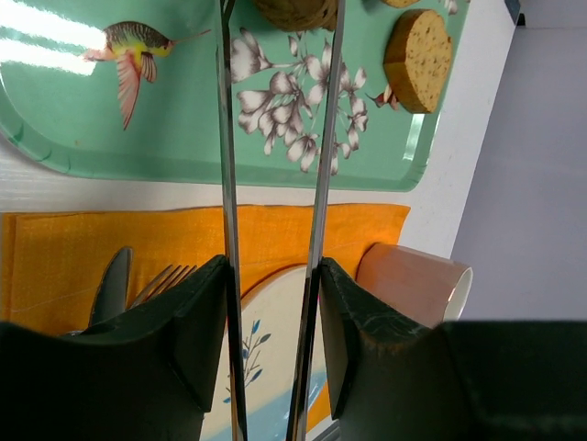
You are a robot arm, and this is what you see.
What sign is the bread at x=418, y=52's horizontal offset from centre if leftward counts as positive, positive or negative?
[1] positive [2] negative
Answer: 2
If air were blown at the blade at x=108, y=303 from the photo's middle outward, which way would the blade at x=108, y=303 be pushed, right or left?
[1] right [2] left
Answer: 2
Discarding the one that sits lower in the picture, which of the bread at x=418, y=52 or the blade at x=108, y=303 is kept?
[1] the blade [2] the bread
Answer: 2
